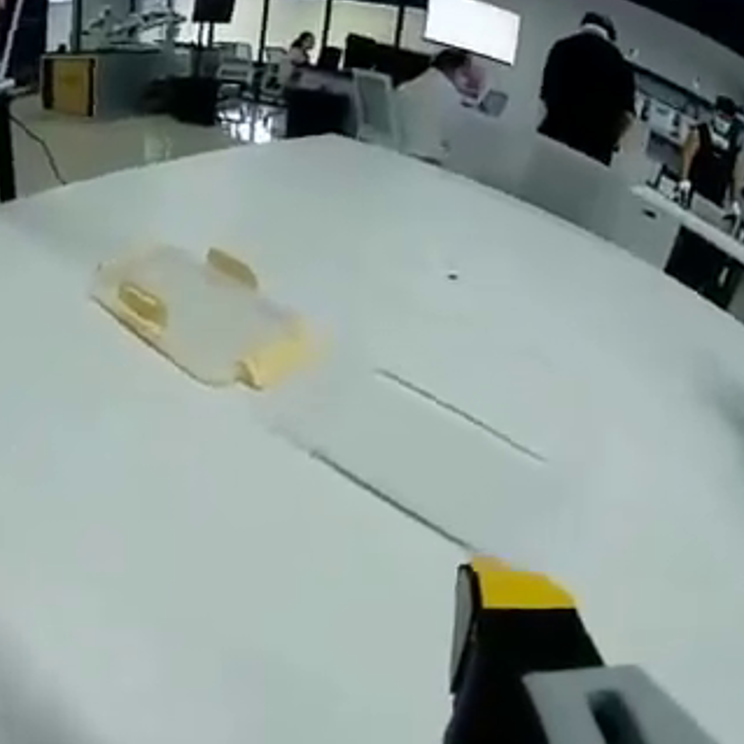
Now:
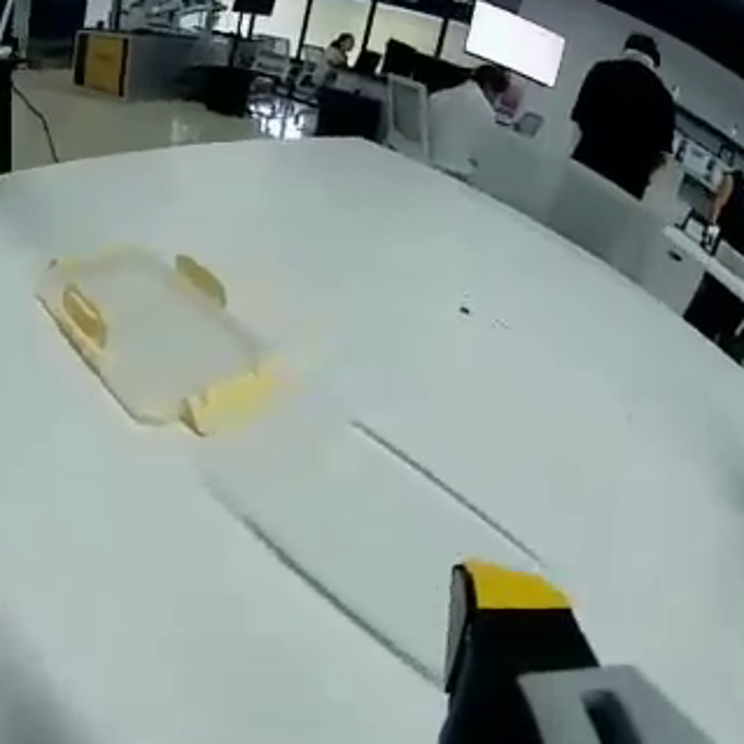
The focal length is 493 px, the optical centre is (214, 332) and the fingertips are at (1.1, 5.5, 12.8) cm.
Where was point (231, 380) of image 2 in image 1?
[276, 345]
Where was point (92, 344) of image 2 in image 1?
[153, 326]
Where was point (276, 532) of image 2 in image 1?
[339, 459]
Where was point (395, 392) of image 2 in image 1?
[410, 346]
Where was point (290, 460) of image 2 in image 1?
[336, 403]
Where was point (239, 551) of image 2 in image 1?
[306, 473]
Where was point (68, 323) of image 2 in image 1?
[127, 313]
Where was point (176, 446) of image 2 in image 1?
[237, 401]
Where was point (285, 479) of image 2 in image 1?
[335, 417]
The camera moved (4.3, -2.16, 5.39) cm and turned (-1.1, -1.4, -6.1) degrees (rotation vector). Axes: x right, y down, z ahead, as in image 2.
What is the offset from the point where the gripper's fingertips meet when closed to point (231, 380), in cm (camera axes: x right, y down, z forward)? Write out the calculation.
Match in image 1: (276, 345)
Lens distortion: small
Without the rotation = (276, 345) rotated by (1.1, 1.4, 6.1) degrees = (287, 343)
Disparity in x = 287 - 231 = 56 px
Pixels from centre = 287 - 214 = 73 px
Depth = (focal length * move right - pixels from centre * move ahead) / disparity = (493 * 4.3 - 73 * 5.39) / 56 = (2119.9 - 393.47) / 56 = 1726.43 / 56 = 30.8 cm
Right of the camera = (x - centre x) * depth / focal length = (231 - 214) * 30.8 / 493 = 1.1 cm
Down from the camera = (y - centre y) * depth / focal length = (380 - 332) * 30.8 / 493 = 3.0 cm
Offset = (right, down, depth) - fingertips = (1.1, 3.0, 30.8) - (1.1, 5.5, 12.8) = (0.0, -2.5, 18.0) cm
Between the fingers? no
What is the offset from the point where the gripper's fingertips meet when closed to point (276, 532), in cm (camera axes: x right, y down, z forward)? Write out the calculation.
Match in image 1: (339, 459)
Lens distortion: too large to triangulate
Estimated depth ≈ 22.9 cm
Right of the camera ≈ 3.1 cm
Down from the camera ≈ 9.9 cm
Offset = (right, down, depth) - fingertips = (3.1, 9.9, 22.9) - (1.1, 5.5, 12.8) = (2.0, 4.4, 10.1) cm
Between the fingers? no
